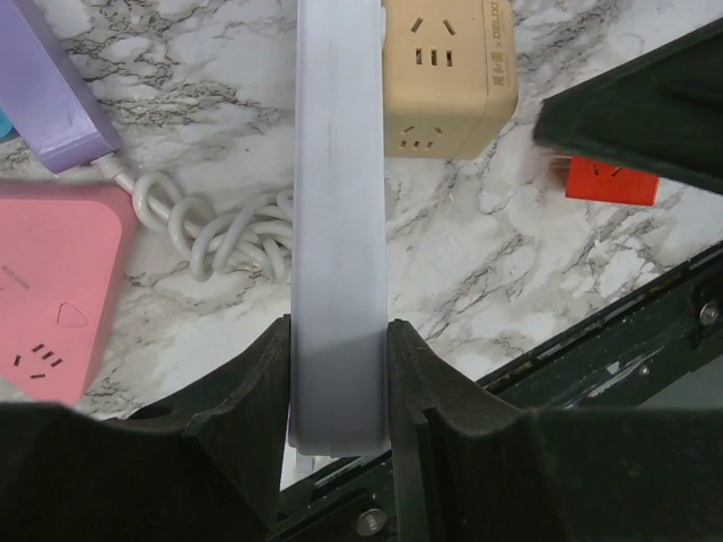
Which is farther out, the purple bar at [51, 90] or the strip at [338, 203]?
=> purple bar
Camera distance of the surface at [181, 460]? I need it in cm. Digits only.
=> 5.1
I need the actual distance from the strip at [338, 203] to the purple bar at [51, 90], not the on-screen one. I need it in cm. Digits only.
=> 16.0
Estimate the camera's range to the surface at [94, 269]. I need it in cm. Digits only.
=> 23.1
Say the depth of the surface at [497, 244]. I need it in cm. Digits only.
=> 37.1
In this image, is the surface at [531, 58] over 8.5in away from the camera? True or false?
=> True
